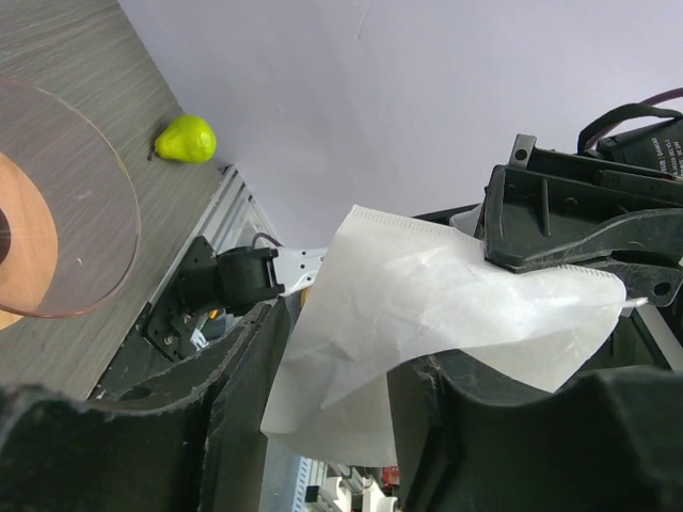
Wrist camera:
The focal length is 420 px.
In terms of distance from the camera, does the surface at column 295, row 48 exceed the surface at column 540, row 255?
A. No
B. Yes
B. Yes
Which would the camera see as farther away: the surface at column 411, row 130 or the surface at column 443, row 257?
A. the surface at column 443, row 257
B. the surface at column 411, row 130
B. the surface at column 411, row 130
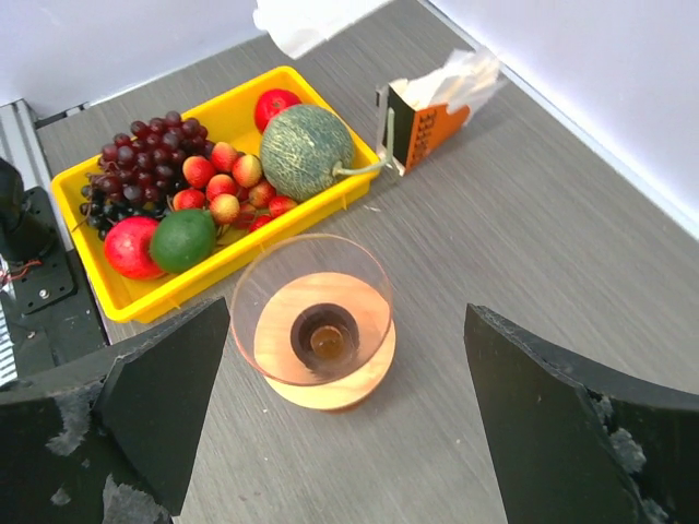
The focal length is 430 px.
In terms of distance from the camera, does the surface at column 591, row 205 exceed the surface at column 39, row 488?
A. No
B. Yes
B. Yes
